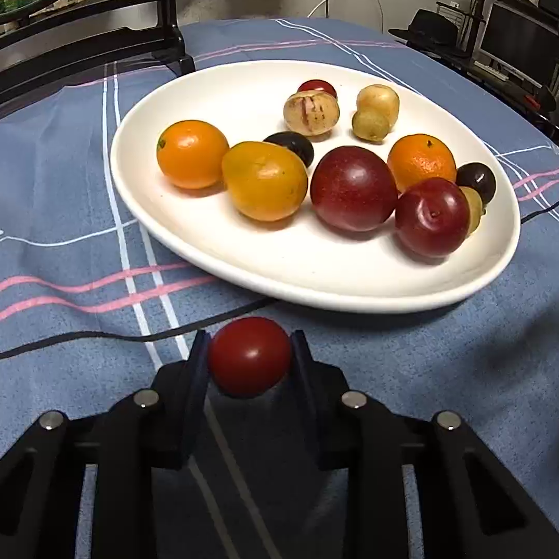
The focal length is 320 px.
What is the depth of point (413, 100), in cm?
22.7
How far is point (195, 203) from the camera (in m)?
0.164
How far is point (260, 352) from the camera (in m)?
0.102
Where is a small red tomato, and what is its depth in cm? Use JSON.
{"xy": [249, 357], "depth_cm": 10.1}
